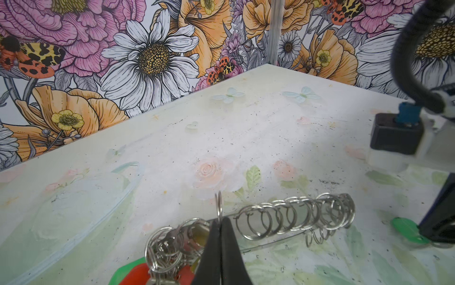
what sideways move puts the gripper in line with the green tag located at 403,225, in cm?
25 centimetres to the right
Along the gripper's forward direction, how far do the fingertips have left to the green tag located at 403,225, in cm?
about 8 centimetres
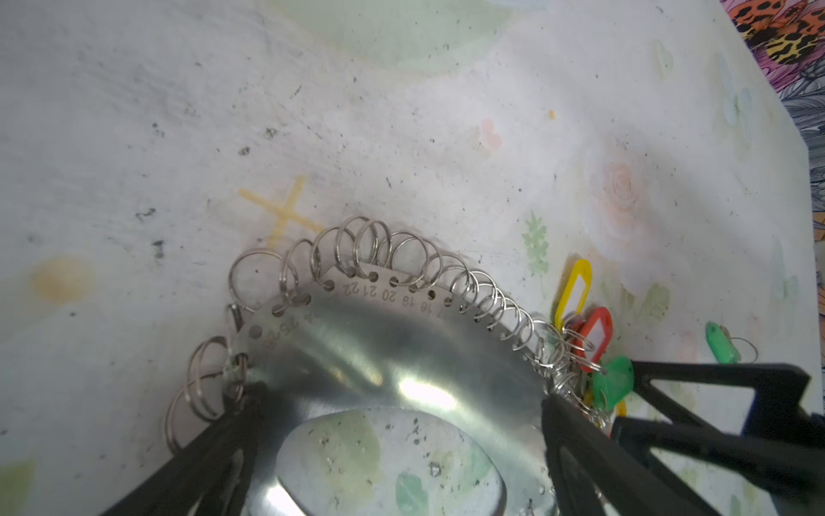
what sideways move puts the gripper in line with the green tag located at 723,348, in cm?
30 centimetres to the right
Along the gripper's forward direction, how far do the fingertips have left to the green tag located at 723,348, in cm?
about 14 centimetres
